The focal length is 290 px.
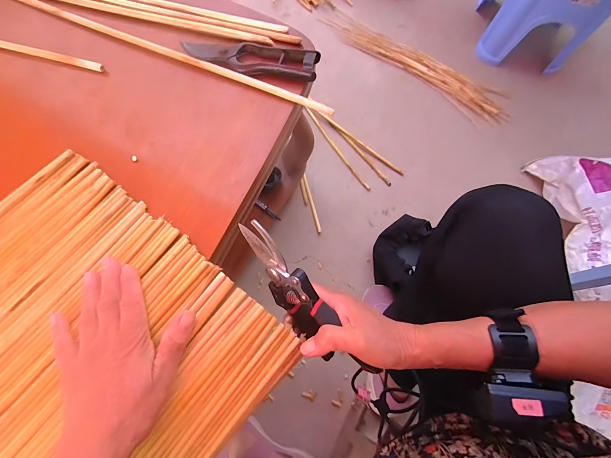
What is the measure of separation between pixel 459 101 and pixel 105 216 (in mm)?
997

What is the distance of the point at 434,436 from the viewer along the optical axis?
34.5 cm

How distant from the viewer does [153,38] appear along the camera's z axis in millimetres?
421

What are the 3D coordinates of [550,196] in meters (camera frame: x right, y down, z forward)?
(0.651, -0.085, 0.782)

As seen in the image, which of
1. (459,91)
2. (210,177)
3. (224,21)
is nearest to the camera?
(210,177)

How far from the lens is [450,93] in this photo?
36.38 inches

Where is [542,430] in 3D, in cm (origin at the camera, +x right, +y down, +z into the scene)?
(26.3, 22.4, 32.6)

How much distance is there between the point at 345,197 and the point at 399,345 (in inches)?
20.96

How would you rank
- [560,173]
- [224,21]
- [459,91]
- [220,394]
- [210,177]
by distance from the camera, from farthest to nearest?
[459,91], [560,173], [224,21], [210,177], [220,394]

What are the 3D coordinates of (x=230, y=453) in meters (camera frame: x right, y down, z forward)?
(-0.140, 0.421, 0.552)

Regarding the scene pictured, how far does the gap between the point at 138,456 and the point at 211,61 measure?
45.7 cm

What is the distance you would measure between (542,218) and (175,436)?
1.458ft

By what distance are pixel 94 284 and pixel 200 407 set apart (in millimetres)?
167

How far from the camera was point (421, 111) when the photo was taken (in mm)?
890

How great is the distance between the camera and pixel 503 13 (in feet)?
2.857

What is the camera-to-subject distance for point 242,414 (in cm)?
29.8

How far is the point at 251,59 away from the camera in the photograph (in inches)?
15.88

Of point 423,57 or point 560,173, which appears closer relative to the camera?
point 560,173

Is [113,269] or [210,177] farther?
[210,177]

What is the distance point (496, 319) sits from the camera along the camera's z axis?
0.288m

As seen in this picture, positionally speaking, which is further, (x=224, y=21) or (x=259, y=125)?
(x=224, y=21)

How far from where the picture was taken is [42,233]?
0.337 meters

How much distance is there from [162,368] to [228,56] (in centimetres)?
38.9
